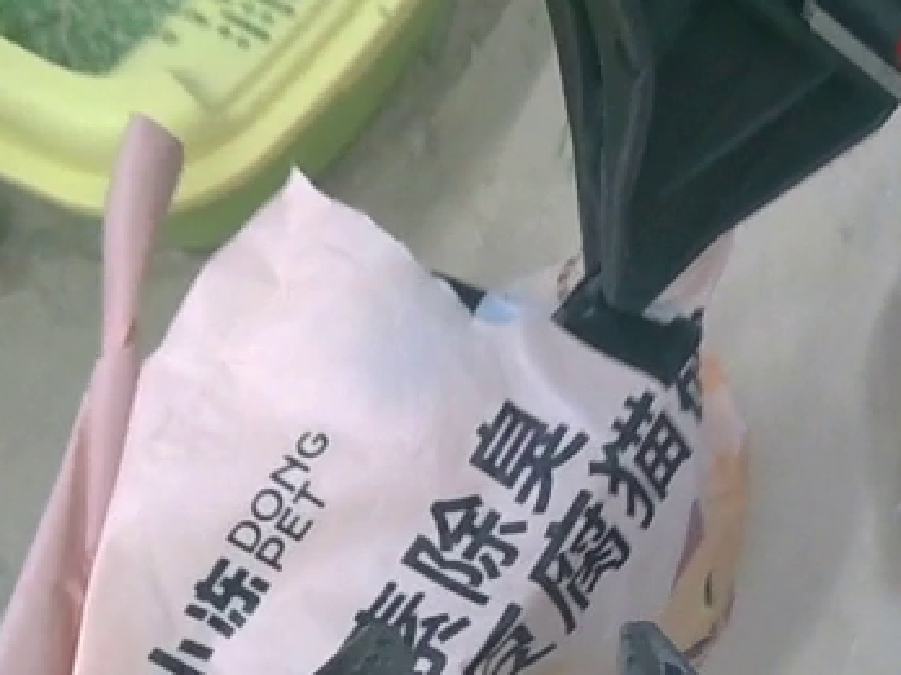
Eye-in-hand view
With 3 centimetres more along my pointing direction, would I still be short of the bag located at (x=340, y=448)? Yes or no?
yes
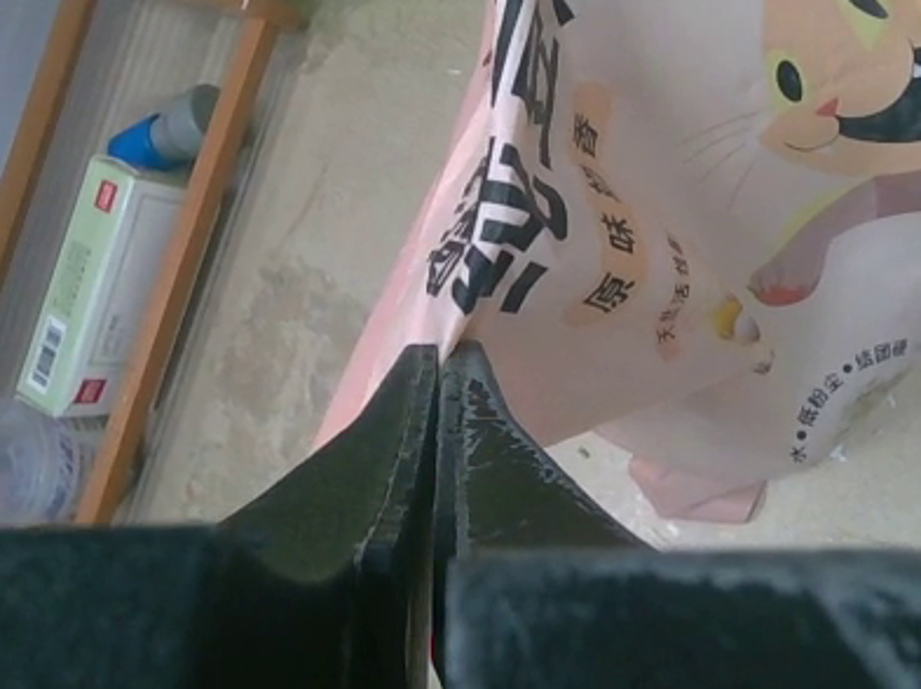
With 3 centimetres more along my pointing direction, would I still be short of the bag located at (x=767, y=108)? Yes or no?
yes
